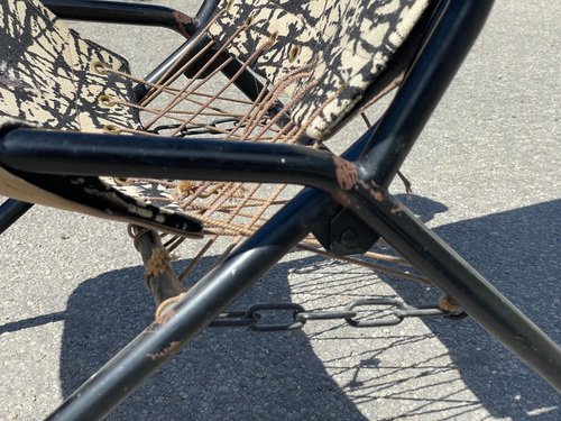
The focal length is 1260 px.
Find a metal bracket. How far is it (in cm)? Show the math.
Position in the image: (346, 234)
Opposite edges: (313, 230), (378, 238)
Size in pixels = sqrt((378 - 313)^2 + (238 - 230)^2) = 65 px
Actual size: about 4.6 cm
Depth = focal length * actual size / size in pixels = 1260 * 4.6 / 65 = 89.2 cm
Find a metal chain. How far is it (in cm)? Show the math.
Position in the image: (347, 316)
Opposite edges: (210, 325), (463, 313)
Size in pixels = sqrt((463 - 210)^2 + (325 - 313)^2) = 253 px
Actual size: about 21.9 cm
Depth = focal length * actual size / size in pixels = 1260 * 21.9 / 253 = 109.1 cm
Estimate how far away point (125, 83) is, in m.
1.277
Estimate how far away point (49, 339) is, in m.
1.309
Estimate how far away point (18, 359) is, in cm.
127.4
